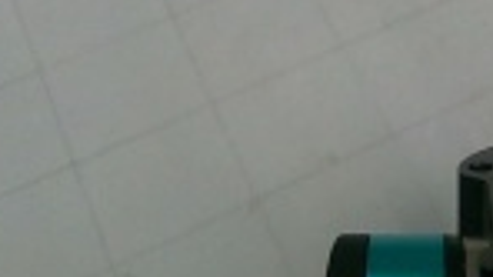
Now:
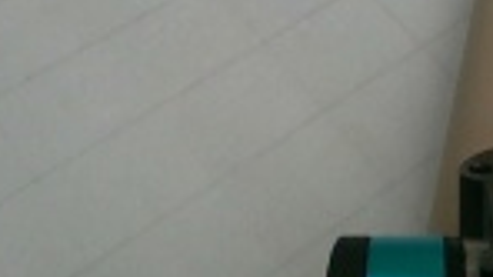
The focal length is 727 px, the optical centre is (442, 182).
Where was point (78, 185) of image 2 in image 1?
[433, 146]
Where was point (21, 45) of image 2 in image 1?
out of view
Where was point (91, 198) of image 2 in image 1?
[446, 163]
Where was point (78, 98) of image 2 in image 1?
[435, 54]
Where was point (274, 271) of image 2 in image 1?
out of view
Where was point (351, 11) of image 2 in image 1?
out of view
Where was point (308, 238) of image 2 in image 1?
out of view
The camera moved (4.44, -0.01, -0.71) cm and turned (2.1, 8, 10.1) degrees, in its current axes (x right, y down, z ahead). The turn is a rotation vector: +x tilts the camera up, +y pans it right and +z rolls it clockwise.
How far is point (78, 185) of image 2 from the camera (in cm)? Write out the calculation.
Match in image 1: (433, 146)
Lens distortion: small
Corrected for the turn = (433, 146) rotated by (-2.1, -8, -10.1) degrees = (327, 183)
Shift in x = 327 - 78 = 249 px
Pixels from centre = 327 - 442 = -115 px
Depth = (focal length * move right - pixels from centre * move ahead) / shift = (727 * 4.44 - (-115) * (-0.71)) / 249 = (3227.88 - 81.65) / 249 = 3146.23 / 249 = 12.6 cm
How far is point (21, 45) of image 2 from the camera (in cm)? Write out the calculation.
Match in image 1: out of view, so can't triangulate
Depth by eye ≈ 13.6 cm
